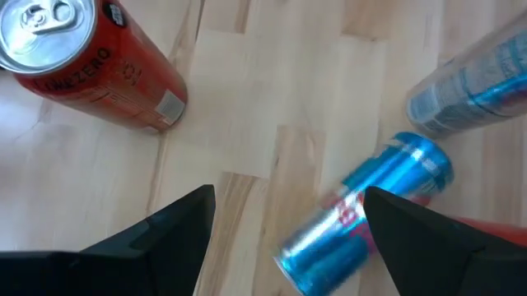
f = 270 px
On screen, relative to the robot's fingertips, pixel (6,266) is lower.
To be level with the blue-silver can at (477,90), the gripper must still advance 5.9 centimeters.
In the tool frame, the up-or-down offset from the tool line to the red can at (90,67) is 5.0 centimeters up.
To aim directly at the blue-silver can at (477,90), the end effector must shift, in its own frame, up.
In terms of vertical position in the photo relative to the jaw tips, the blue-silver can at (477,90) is further up.
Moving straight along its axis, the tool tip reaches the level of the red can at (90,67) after 3.4 centimeters.
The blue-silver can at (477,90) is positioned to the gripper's right.
